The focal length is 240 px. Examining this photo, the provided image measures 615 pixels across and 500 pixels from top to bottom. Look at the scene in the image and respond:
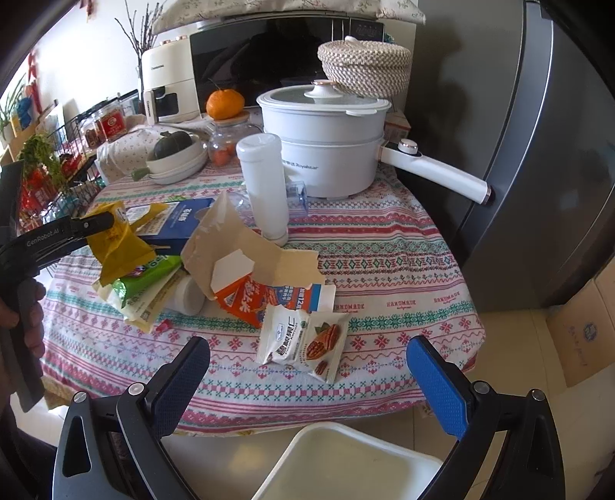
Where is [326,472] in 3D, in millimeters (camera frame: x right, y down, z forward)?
(26, 312, 263)

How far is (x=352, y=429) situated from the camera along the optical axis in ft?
0.752

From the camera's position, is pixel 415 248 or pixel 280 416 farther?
pixel 415 248

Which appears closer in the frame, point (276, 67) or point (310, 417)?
point (310, 417)

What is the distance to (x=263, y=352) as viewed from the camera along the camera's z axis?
23.9cm

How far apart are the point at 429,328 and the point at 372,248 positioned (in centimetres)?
14.3

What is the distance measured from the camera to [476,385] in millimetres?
63

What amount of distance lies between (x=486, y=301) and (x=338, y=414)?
0.539 m

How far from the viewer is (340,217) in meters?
0.377

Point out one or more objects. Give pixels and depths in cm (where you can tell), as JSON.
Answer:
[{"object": "nut snack packet", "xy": [304, 342], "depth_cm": 21.8}, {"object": "worktop", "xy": [384, 246], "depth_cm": 33.8}, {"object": "pale bin", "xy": [346, 462], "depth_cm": 26.8}, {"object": "white electric pot", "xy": [327, 154], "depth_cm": 31.9}, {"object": "woven basket", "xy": [365, 65]}]

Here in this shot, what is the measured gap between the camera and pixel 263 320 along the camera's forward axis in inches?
10.60

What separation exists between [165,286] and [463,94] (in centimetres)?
61.3

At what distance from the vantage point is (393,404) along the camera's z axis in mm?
221

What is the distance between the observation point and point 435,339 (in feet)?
0.770

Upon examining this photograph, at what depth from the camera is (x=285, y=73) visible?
38.4 centimetres

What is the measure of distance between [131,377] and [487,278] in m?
0.671

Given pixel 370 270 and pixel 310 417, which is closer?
pixel 310 417

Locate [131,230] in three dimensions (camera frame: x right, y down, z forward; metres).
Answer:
(-0.183, -0.040, 0.191)
